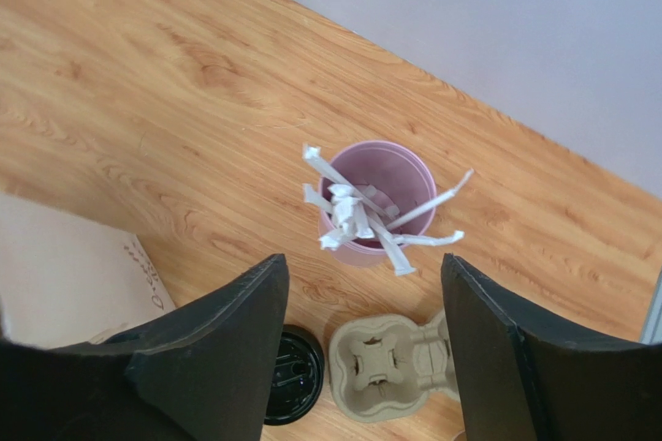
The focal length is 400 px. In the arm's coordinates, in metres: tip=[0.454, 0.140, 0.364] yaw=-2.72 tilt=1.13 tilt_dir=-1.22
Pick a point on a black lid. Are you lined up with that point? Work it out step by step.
Black lid: pixel (298, 377)
Spot straight below the gripper: (328, 302)
Offset right in the image ~ -0.031 m
Offset up in the image ~ -0.077 m
Image right, in the arm's axes = (cos(yaw), sin(yaw)) = (cos(-2.72), sin(-2.72)) = (-0.912, -0.409)
Image up, in the arm's axes = (-sin(yaw), cos(yaw)) = (0.409, -0.912)
Move = offset right * image right + offset up * image up = -0.031 * (-0.912, -0.409) + (-0.077) * (0.409, -0.912) = (-0.003, 0.083) m
Goal = tip + move = (0.454, 0.140) + (-0.003, 0.083) = (0.451, 0.223) m
Length of the move = sqrt((-0.003)**2 + 0.083**2) = 0.083 m
Lined up (within 0.02 m)? 0.083 >= 0.02, so no
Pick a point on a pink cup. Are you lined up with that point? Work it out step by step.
Pink cup: pixel (379, 164)
Spot straight below the gripper: (328, 302)
Offset right in the image ~ 0.046 m
Offset up in the image ~ 0.134 m
Image right, in the arm's axes = (cos(yaw), sin(yaw)) = (cos(-2.72), sin(-2.72)) = (-0.912, -0.409)
Image up, in the arm's axes = (-sin(yaw), cos(yaw)) = (0.409, -0.912)
Move = offset right * image right + offset up * image up = 0.046 * (-0.912, -0.409) + 0.134 * (0.409, -0.912) = (0.013, -0.141) m
Goal = tip + move = (0.454, 0.140) + (0.013, -0.141) = (0.467, -0.001) m
Length of the move = sqrt(0.013**2 + (-0.141)**2) = 0.142 m
Lined up (within 0.02 m)? 0.142 >= 0.02, so no
